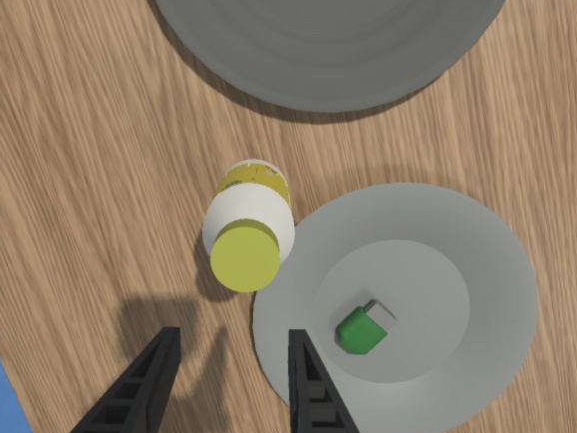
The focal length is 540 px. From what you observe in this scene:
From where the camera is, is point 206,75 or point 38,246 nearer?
point 206,75

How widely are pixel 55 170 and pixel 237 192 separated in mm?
152

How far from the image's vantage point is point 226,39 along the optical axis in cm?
31.2

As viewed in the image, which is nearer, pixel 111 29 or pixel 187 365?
pixel 111 29

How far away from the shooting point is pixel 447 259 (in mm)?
365

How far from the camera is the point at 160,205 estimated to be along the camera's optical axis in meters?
0.352

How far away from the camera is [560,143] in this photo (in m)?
0.350

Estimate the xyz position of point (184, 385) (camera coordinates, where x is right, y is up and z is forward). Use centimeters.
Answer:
(-7.5, -12.3, 38.9)

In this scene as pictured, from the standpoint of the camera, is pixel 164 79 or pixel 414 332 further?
pixel 414 332

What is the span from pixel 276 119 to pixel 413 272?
13.9 cm

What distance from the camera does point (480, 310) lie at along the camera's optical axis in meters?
0.373

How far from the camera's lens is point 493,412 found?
0.403 metres

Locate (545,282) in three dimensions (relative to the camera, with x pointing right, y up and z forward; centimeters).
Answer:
(17.9, -4.6, 37.6)

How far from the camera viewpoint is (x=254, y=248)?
230mm

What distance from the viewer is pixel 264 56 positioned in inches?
12.49

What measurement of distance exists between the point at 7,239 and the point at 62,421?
143 millimetres

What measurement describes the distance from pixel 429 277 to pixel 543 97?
136mm
